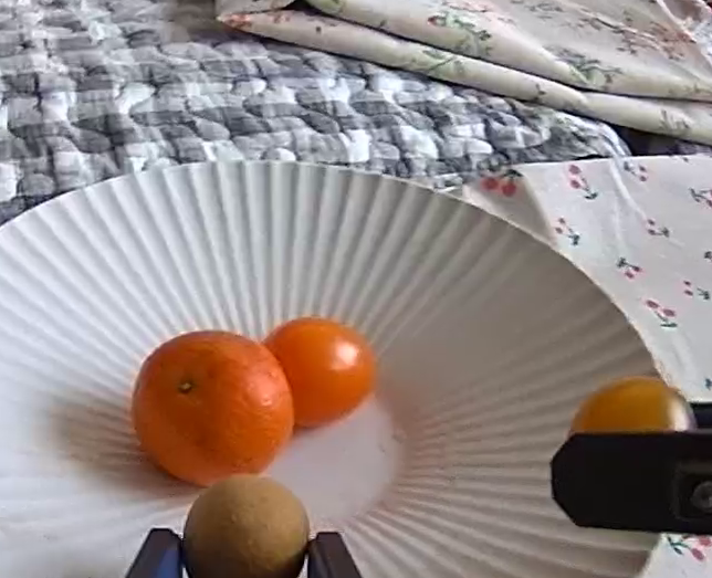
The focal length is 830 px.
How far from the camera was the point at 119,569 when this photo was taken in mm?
171

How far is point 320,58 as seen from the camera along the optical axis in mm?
385

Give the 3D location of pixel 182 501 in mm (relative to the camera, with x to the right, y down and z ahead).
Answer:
(-45, 56, 209)

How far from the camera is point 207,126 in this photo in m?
0.337

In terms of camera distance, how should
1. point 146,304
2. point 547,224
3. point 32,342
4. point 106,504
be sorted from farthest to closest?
point 547,224, point 146,304, point 32,342, point 106,504

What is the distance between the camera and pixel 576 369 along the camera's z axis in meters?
0.247

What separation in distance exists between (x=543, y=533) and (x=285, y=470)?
7.7 centimetres

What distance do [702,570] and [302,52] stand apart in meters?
0.286

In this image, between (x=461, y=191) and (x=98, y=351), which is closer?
(x=98, y=351)

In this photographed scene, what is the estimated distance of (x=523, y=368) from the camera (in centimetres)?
25.5

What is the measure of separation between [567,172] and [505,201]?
40 millimetres

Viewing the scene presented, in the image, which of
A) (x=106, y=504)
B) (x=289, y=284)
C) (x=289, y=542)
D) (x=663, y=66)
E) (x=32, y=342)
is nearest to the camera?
(x=289, y=542)

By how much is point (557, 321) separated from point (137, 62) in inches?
8.59

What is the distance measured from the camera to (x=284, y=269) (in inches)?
11.22

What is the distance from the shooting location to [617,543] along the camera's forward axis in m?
0.184

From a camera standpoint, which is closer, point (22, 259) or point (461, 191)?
point (22, 259)

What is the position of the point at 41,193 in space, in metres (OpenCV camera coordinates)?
(-0.120, -0.038, 0.299)

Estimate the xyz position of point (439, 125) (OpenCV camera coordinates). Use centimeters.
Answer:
(4.0, -7.7, 38.1)

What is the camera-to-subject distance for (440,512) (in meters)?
0.217

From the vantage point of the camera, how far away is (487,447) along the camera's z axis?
0.779 ft

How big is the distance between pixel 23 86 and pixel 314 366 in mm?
189

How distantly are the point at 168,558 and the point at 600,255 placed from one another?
0.912 feet

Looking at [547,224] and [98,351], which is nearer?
[98,351]
